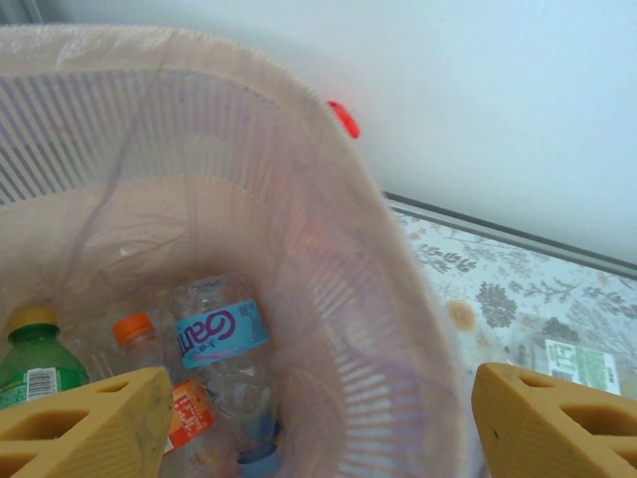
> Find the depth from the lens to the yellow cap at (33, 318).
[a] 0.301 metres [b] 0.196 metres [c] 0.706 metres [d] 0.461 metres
a
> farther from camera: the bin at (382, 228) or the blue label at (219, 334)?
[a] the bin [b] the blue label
b
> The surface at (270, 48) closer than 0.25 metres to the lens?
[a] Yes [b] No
b
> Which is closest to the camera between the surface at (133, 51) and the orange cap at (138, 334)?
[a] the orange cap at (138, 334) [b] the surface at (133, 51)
b
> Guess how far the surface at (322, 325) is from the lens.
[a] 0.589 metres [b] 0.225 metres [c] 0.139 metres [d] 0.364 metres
b
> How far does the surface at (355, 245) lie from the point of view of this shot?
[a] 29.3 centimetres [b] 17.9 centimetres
b
